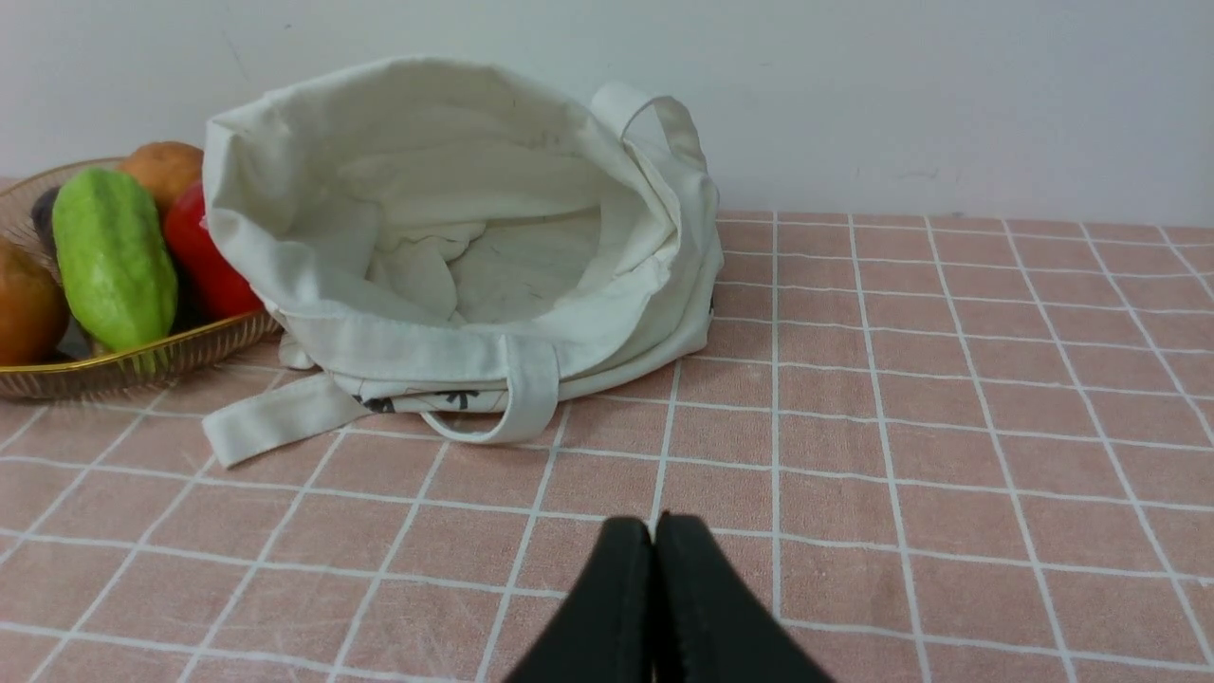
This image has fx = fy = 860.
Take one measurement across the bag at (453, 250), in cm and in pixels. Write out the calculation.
Actual size ≈ 22.3 cm
Opposite edges: (235, 269), (715, 228)
Size in pixels = sqrt((715 - 235)^2 + (269 - 228)^2) = 482 px
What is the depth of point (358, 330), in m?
0.356
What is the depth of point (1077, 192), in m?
0.543
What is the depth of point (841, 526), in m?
0.336
